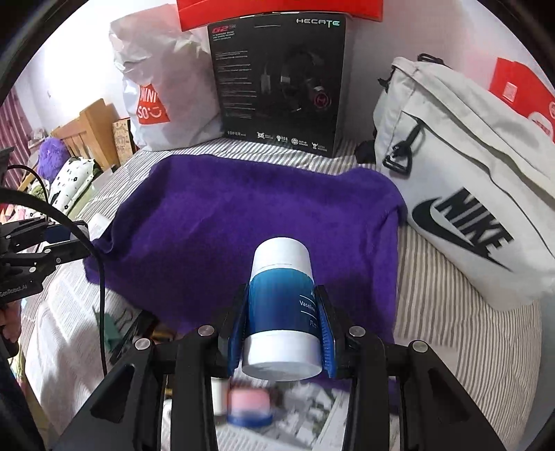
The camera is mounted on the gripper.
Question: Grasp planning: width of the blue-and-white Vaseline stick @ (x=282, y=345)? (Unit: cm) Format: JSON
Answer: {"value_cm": 3.2}

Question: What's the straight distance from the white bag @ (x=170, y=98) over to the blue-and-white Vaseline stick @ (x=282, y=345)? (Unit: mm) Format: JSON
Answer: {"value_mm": 366}

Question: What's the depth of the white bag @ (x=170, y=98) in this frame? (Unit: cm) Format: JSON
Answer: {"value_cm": 25.5}

